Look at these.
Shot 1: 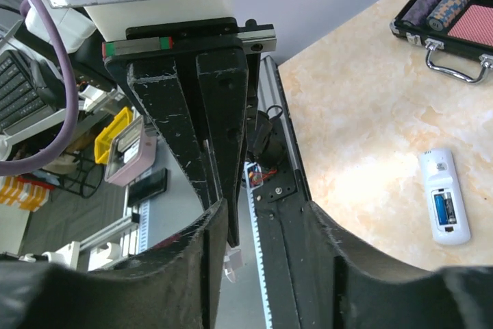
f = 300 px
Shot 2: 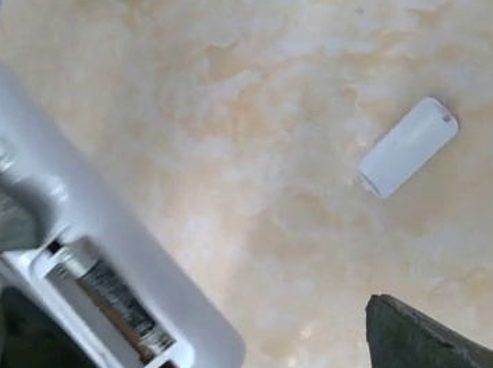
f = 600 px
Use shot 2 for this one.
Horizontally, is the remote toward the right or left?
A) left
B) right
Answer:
A)
